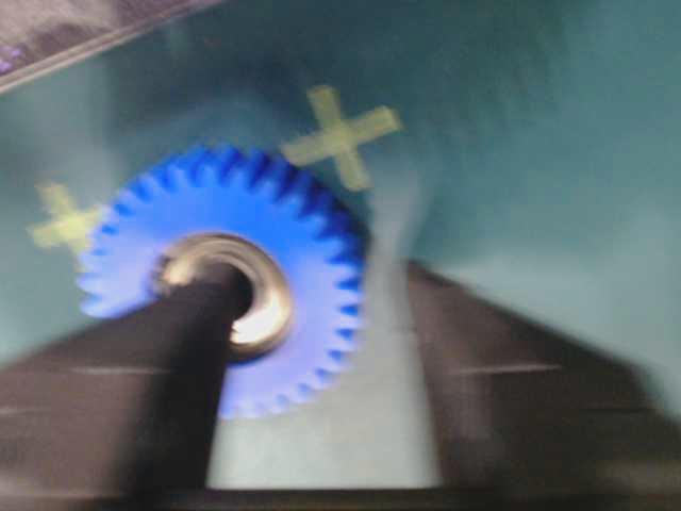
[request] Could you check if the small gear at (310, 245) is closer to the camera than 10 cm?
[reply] no
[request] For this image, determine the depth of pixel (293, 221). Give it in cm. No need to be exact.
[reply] ~15 cm
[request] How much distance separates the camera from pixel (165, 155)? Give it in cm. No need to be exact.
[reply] ~16 cm
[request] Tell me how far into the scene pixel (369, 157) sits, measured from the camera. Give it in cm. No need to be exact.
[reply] ~16 cm
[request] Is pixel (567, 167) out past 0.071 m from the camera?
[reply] yes
